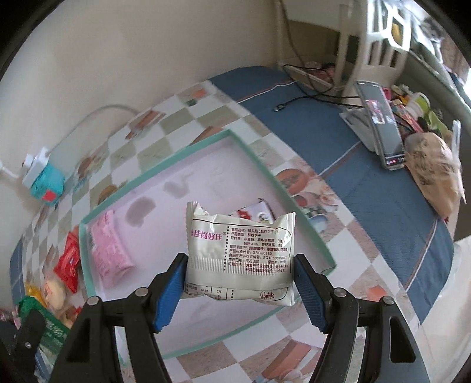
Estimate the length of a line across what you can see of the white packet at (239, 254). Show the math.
Real size ≈ 4.9 cm
Edges: (236, 299), (243, 218)
Size in the image = √((243 − 236)² + (299 − 218)²) = 81 px
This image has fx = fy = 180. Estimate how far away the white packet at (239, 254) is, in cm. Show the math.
Depth = focal length × real size / size in the image = 180 × 4.9 / 81 = 10.9 cm
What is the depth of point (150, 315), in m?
0.06
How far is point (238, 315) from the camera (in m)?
0.17
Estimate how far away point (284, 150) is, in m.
0.26
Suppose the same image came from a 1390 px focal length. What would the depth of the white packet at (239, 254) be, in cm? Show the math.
Depth = focal length × real size / size in the image = 1390 × 4.9 / 81 = 84.1 cm
